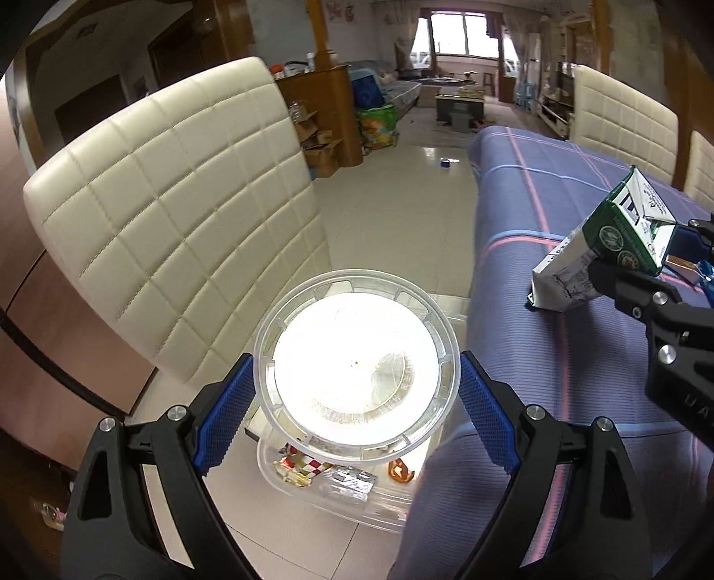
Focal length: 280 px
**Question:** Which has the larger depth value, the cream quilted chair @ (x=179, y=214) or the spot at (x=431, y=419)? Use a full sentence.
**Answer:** Of the cream quilted chair @ (x=179, y=214) and the spot at (x=431, y=419), the one with the larger depth is the cream quilted chair @ (x=179, y=214).

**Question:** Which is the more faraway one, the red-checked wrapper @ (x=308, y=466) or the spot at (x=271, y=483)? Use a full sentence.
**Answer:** Measured from the camera, the farther of the red-checked wrapper @ (x=308, y=466) and the spot at (x=271, y=483) is the red-checked wrapper @ (x=308, y=466).

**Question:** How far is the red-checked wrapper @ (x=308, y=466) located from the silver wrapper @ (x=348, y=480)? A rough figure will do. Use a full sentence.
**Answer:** The distance from the red-checked wrapper @ (x=308, y=466) to the silver wrapper @ (x=348, y=480) is 88 millimetres.

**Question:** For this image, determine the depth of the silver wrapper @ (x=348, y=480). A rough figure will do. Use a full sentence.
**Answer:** Along the camera's viewing axis, the silver wrapper @ (x=348, y=480) is 324 millimetres out.

